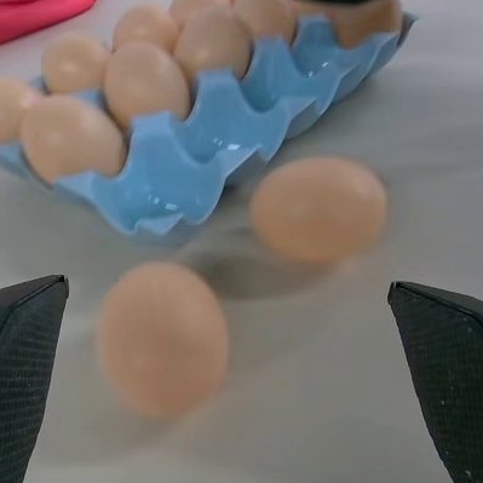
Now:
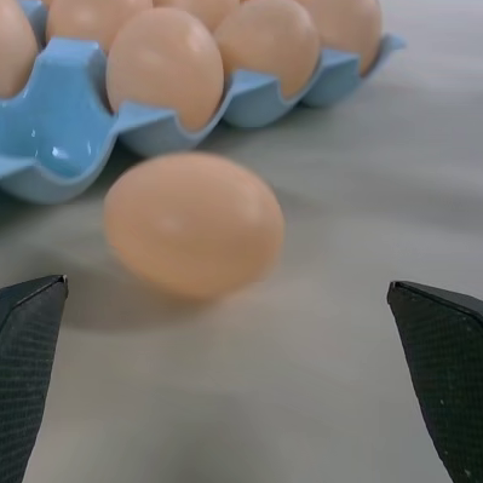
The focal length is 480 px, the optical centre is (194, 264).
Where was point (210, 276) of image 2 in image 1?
[342, 249]
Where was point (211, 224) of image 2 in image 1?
[339, 209]
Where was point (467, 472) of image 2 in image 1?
on the gripper
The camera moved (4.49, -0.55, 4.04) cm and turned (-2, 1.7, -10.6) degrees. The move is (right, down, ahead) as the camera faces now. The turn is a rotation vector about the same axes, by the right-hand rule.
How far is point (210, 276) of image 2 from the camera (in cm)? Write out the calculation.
Same point in image 1: (342, 249)
Lens distortion: small
With the camera's turn undone = (342, 249) rotated by (2, -1.7, 10.6) degrees = (328, 258)
Disparity in x = 328 - 210 = 118 px
Pixels from centre = 328 - 194 = 134 px
Depth = (focal length × move right - pixels from centre × move ahead) / disparity = (480 × 4.49 - 134 × 4.04) / 118 = (2155.2 - 541.36) / 118 = 1613.84 / 118 = 13.7 cm
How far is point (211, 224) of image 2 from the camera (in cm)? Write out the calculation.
Same point in image 1: (339, 209)
Lens distortion: small
With the camera's turn undone = (339, 209) rotated by (2, -1.7, 10.6) degrees = (333, 219)
Disparity in x = 333 - 211 = 122 px
Pixels from centre = 333 - 194 = 139 px
Depth = (focal length × move right - pixels from centre × move ahead) / disparity = (480 × 4.49 - 139 × 4.04) / 122 = (2155.2 - 561.56) / 122 = 1593.64 / 122 = 13.1 cm
